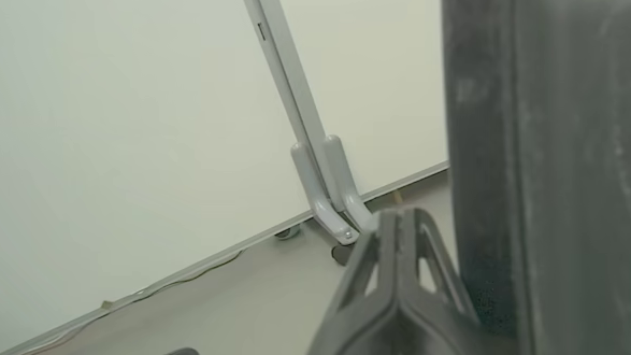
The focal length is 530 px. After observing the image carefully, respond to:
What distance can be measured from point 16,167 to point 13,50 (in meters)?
0.21

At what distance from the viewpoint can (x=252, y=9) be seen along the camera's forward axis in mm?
1058

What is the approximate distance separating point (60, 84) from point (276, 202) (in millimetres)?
452

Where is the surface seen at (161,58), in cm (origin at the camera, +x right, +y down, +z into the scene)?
(-28.1, -22.1, 106.3)

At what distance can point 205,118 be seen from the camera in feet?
3.64

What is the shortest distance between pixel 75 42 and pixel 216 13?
249 mm

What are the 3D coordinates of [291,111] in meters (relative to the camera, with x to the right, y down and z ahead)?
(-0.046, -0.137, 1.131)

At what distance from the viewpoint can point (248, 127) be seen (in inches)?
44.40

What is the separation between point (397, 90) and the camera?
1143mm

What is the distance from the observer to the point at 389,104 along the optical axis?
115.2cm

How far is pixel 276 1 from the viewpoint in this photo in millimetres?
1047

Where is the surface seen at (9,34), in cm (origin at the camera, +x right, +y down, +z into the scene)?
(-51.8, -24.3, 101.1)

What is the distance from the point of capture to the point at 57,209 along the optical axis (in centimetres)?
111.0

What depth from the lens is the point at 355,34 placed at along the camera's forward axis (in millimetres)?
1095

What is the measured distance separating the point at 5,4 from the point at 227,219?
53.6cm

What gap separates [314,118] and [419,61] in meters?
0.26

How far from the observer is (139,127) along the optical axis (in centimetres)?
109.2
